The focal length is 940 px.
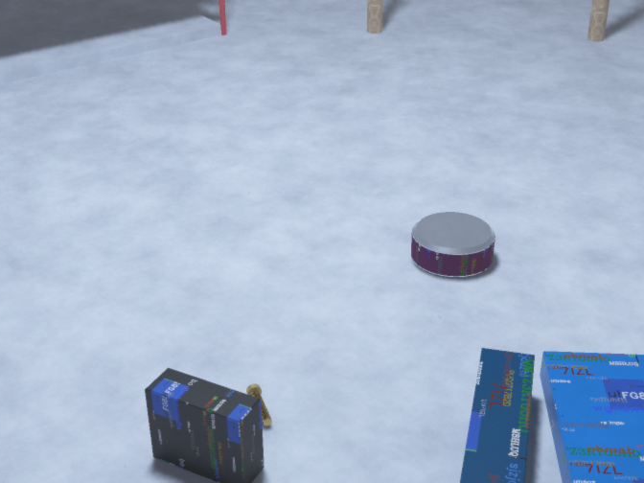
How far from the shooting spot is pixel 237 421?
66.0cm

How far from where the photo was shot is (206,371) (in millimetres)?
819

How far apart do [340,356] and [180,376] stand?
181 millimetres

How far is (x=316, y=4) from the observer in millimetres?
1806

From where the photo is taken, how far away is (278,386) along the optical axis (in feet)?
2.62

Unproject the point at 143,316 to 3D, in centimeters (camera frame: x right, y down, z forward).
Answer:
(-17.0, 7.1, 89.2)

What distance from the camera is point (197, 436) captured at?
68.7 cm

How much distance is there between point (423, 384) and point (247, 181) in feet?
1.41

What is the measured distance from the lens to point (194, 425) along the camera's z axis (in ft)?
2.24

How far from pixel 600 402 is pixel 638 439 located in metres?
0.05

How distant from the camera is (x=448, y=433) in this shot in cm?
74.7

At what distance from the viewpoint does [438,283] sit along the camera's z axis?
94.0 cm

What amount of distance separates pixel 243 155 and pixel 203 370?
446mm

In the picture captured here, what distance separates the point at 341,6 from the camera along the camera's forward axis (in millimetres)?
1794

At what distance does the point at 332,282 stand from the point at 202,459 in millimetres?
291

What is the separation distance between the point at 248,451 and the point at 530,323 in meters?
0.33

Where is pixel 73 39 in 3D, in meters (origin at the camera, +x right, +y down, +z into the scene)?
(-0.417, -0.338, 1.573)

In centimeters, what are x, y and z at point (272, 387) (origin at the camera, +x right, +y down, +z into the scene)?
(-4.2, 12.4, 79.9)
